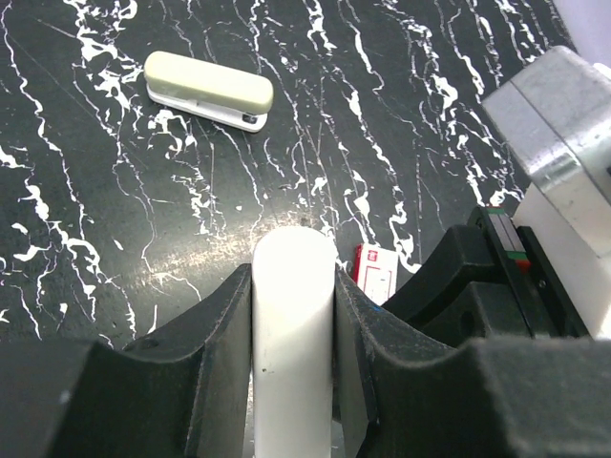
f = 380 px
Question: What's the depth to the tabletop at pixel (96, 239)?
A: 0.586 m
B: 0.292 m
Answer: B

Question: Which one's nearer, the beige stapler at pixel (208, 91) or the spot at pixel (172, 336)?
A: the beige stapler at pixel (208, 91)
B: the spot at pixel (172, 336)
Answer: B

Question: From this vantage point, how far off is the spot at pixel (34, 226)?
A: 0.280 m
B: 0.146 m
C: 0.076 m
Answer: A

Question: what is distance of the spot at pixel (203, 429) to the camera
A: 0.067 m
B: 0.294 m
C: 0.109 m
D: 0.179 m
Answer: A

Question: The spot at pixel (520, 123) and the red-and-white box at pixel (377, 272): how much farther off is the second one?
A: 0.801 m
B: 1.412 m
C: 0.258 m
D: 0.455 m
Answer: C

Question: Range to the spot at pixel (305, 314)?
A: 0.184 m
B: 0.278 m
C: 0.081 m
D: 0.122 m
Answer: D

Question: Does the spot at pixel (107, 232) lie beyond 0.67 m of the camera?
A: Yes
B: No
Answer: B

